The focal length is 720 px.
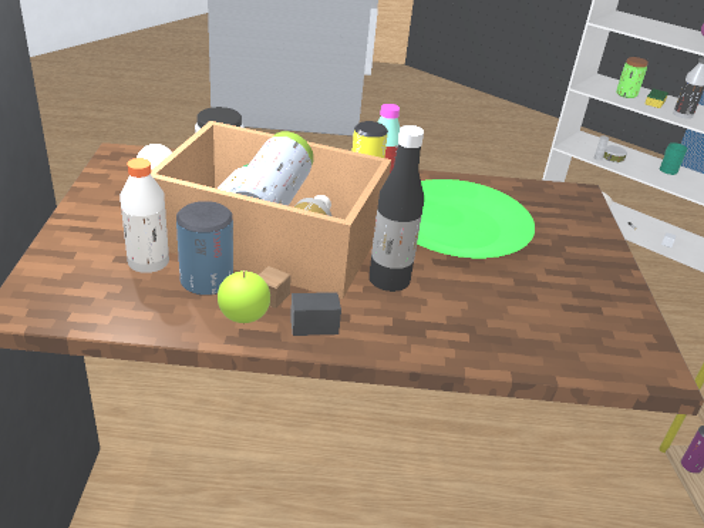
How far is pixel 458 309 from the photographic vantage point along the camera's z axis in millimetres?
998

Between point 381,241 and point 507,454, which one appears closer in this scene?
point 381,241

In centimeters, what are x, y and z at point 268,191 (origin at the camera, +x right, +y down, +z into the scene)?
(-11.3, -9.8, 96.7)

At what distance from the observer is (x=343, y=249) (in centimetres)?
94.8

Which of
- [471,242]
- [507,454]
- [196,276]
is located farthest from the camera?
[507,454]

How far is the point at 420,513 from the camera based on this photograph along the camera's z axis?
177.1cm

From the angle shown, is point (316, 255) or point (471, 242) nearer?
point (316, 255)

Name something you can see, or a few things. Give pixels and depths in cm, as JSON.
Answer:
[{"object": "can", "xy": [205, 246], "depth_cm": 92.2}, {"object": "jar", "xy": [276, 170], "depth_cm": 99.5}, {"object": "cube", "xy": [276, 285], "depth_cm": 94.6}, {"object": "bottle", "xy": [144, 219], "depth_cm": 95.2}]

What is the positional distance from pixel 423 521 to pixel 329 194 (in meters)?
0.98

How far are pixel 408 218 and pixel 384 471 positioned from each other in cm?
108.9

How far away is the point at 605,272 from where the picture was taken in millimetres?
1103

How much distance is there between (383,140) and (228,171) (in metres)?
0.26

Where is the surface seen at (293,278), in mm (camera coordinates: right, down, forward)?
(-81, 20, 1000)

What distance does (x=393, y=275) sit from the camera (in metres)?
1.00

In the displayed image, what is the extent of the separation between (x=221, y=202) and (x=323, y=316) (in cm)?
21.4

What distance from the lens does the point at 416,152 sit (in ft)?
3.00

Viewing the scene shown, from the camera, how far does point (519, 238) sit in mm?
1131

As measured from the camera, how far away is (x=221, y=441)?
1.89m
